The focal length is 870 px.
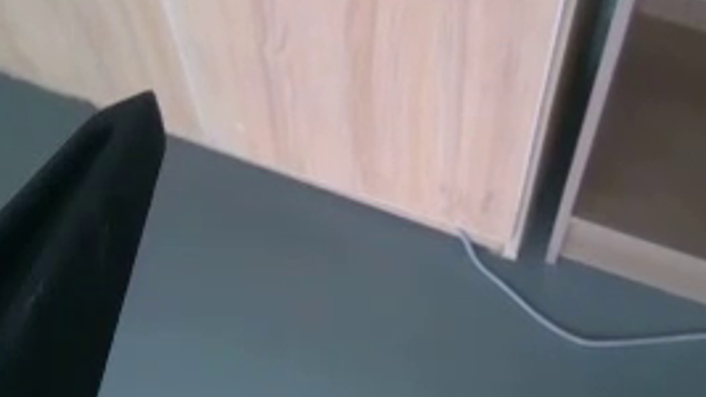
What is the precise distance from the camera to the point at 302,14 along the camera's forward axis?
905 mm

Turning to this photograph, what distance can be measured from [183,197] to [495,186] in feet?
1.527

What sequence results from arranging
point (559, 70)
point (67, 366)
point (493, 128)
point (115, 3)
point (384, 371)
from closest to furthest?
point (67, 366) → point (559, 70) → point (493, 128) → point (115, 3) → point (384, 371)

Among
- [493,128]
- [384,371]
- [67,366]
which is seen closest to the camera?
[67,366]

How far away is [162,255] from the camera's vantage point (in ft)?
3.927

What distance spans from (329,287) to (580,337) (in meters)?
0.336

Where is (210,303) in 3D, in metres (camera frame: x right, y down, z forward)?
(-0.183, 0.136, 1.164)

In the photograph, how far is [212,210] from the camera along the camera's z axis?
4.058ft

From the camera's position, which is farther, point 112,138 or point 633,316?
point 633,316

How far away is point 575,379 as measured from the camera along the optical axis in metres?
1.110

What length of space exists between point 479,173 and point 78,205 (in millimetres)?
918

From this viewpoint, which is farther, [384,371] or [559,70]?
[384,371]

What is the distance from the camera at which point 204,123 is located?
1.148m

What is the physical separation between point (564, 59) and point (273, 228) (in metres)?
0.532

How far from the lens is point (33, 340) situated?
9.2 cm

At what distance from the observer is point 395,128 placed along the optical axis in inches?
39.25

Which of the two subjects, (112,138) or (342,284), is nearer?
(112,138)

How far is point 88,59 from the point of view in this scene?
1143 mm

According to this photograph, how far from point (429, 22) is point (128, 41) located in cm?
41.6

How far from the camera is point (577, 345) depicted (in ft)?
3.713

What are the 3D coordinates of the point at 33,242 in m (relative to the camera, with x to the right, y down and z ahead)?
(-0.036, 0.005, 0.102)

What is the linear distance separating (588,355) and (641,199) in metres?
0.213

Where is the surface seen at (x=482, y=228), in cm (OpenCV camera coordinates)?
(16.5, 3.9, 109.5)
